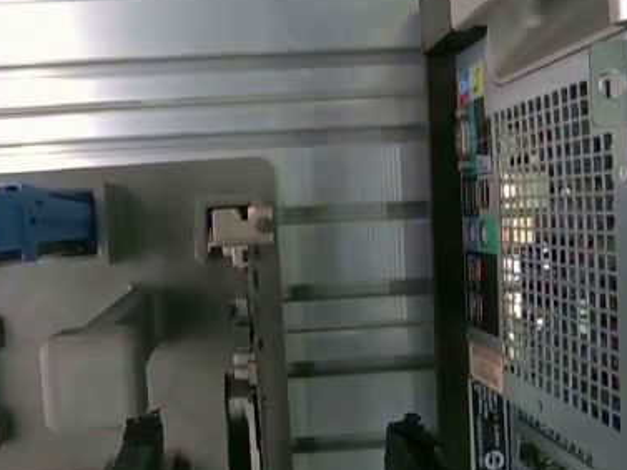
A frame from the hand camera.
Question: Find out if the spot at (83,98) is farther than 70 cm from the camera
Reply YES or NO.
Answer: NO

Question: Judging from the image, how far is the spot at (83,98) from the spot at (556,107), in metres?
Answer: I get 0.220 m.

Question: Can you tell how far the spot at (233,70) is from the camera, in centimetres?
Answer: 33.2 cm, roughly.

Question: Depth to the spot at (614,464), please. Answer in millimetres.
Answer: Maybe 213 mm.

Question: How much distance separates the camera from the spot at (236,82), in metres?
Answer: 0.332 m.

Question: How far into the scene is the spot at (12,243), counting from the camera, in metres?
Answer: Estimated at 0.171 m.

